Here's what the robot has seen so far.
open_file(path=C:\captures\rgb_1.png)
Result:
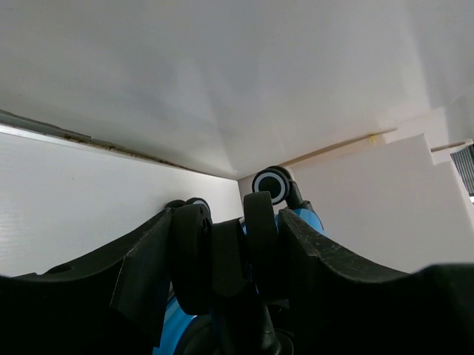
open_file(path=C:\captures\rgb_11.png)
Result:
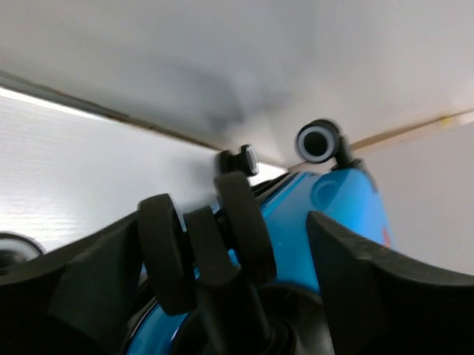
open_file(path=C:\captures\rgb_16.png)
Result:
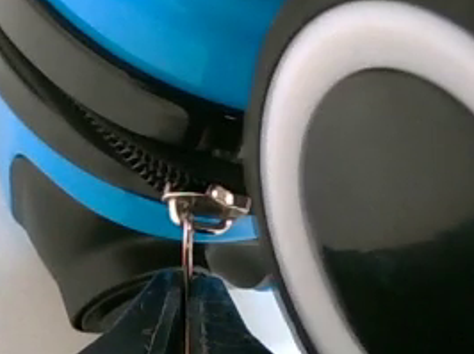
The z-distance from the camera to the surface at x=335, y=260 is 11 centimeters.
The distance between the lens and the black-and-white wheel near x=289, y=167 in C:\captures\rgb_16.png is 11 centimeters.
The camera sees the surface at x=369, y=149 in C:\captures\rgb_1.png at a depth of 72 centimeters.
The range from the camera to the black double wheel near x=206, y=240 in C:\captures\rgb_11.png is 11 centimeters.
